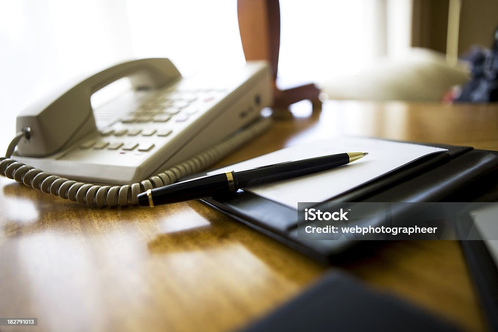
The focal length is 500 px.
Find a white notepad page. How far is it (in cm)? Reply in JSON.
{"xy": [334, 176], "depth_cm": 30.0}
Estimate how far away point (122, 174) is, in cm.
33.9
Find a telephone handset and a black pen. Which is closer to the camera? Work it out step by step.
Telephone handset: at (82, 107), depth ≈ 42.8 cm
Black pen: at (241, 178), depth ≈ 29.7 cm
Compare the depths: 29.7 < 42.8
Answer: black pen
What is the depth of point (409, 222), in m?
0.252
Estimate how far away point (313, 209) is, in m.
0.259
